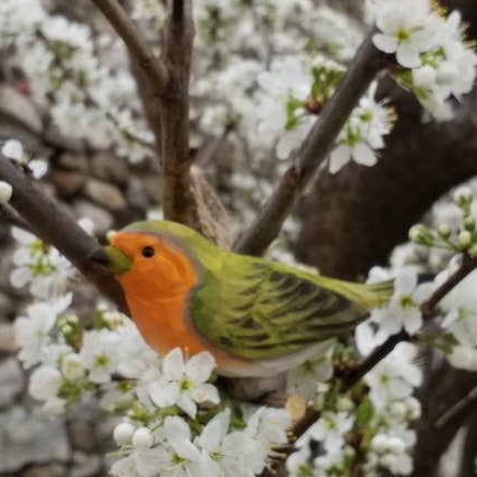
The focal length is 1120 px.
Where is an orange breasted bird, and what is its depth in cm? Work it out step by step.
Position in the image: (231, 299)
Edges: (93, 257), (350, 330)
Size in the image = √((350 - 93)² + (330 - 257)²) = 267 px
Physical size ≈ 9.2 cm
Distance from the camera = focal length × physical size / size in the image = 1120 × 9.2 / 267 = 38.6 cm
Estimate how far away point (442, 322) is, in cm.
44.5
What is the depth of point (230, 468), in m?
0.359
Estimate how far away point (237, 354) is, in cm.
38.3
